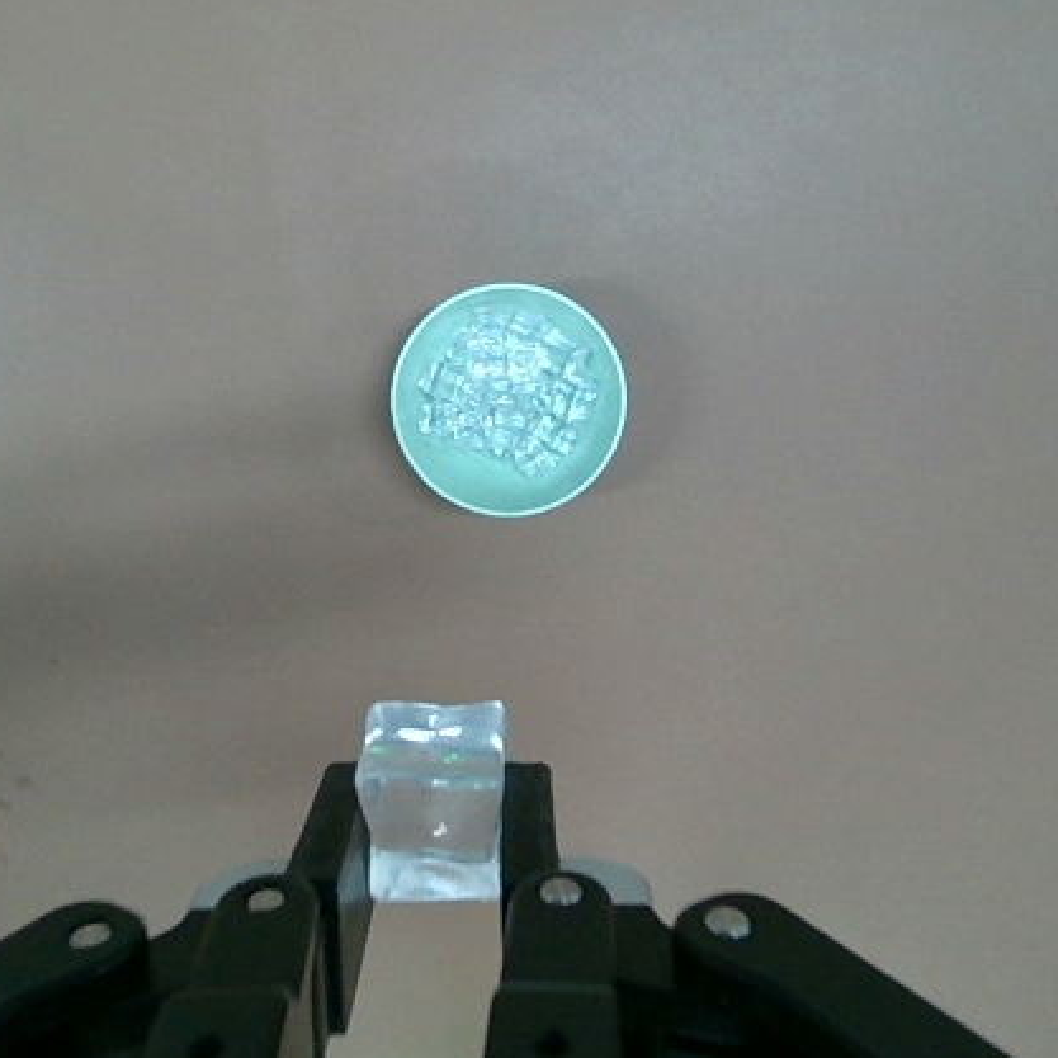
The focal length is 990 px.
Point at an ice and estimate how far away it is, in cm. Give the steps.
Pixel: (430, 775)
Edge pixels: (361, 801), (501, 801)
Size in pixels = 501 − 361 = 140 px
Actual size ≈ 2.1 cm
Distance = focal length × actual size / size in pixels = 990 × 2.1 / 140 = 14.8 cm
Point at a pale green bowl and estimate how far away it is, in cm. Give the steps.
Pixel: (480, 483)
Edge pixels: (391, 400), (625, 400)
Size in pixels = 625 − 391 = 234 px
Actual size ≈ 13.5 cm
Distance = focal length × actual size / size in pixels = 990 × 13.5 / 234 = 57.1 cm
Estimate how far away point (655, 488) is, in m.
0.621
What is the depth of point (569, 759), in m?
0.660
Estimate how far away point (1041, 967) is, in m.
0.689
